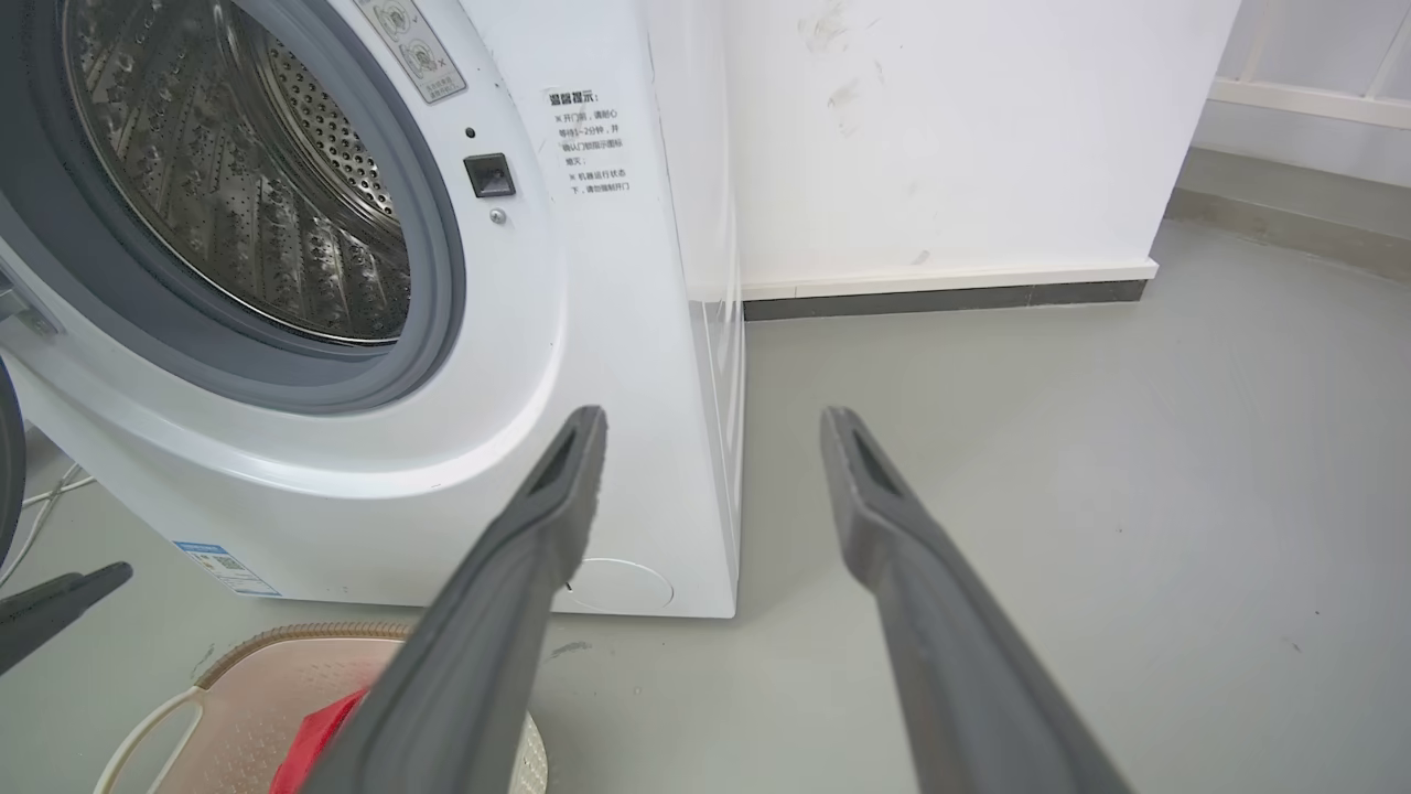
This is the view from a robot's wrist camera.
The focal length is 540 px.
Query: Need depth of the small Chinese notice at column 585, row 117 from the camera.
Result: Along the camera's viewing axis, the small Chinese notice at column 585, row 117 is 249 mm out.
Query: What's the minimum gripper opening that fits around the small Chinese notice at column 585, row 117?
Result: A grasp on the small Chinese notice at column 585, row 117 requires a jaw opening of about 32 mm.
